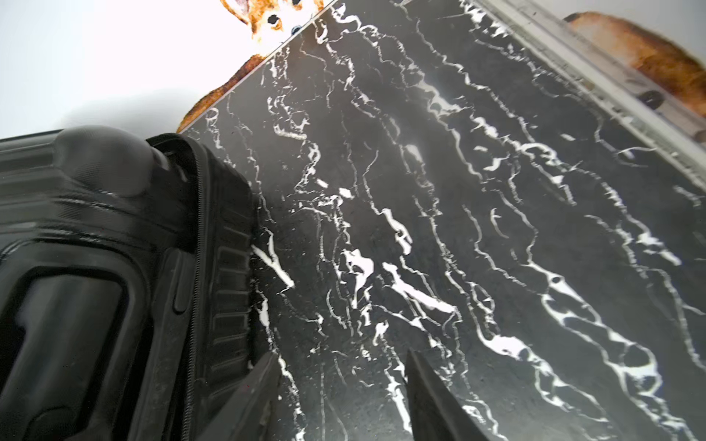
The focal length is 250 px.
Operator: do i go right to grab the zipper? (Y/N)
Robot: N
Operator: In the wrist image, what vertical offset does the zipper have from the end effector's pointing axis?
Robot: up: 2.5 cm
Operator: Would a 9 cm advance of the TCP along its approach vector fall short of the zipper? (Y/N)
Robot: Y
